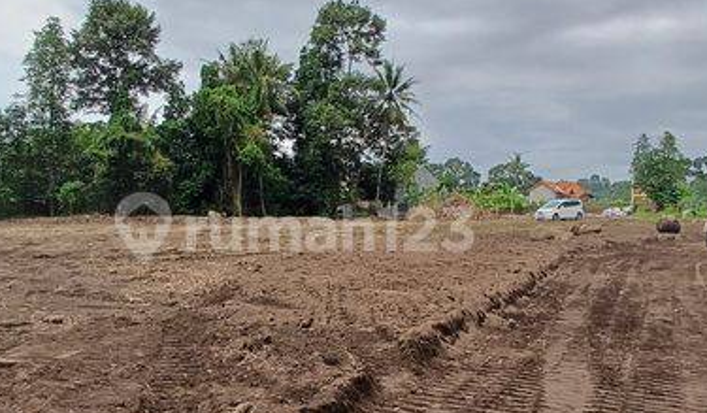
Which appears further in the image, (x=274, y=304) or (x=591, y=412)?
(x=274, y=304)

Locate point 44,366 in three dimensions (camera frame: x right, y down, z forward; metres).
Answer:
(-2.73, 1.41, 5.20)

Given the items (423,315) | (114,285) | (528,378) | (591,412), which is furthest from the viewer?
(114,285)

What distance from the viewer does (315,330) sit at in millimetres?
6964

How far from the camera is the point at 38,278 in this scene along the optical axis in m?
10.4

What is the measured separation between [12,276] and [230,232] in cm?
1034

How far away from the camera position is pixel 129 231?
2083cm

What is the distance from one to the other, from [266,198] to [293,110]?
5808 mm

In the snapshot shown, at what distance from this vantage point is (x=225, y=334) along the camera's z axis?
6.73m

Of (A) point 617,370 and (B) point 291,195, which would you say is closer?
(A) point 617,370

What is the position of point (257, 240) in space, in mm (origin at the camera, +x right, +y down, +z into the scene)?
(-3009, 1053, 18911)

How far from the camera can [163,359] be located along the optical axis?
577 centimetres

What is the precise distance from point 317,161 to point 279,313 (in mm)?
28722

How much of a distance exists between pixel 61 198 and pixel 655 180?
49946 millimetres

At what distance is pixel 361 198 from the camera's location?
38949 millimetres

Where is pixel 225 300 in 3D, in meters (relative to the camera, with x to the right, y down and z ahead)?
(-1.87, 1.37, 8.82)

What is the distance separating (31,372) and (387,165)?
34280mm

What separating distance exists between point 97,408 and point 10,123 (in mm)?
33186

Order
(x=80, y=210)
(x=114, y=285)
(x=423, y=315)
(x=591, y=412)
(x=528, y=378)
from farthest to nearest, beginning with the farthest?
(x=80, y=210)
(x=114, y=285)
(x=423, y=315)
(x=528, y=378)
(x=591, y=412)

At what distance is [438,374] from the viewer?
5865mm

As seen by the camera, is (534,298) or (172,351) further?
(534,298)

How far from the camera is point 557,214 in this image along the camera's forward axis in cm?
3649

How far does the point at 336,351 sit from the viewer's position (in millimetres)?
6016
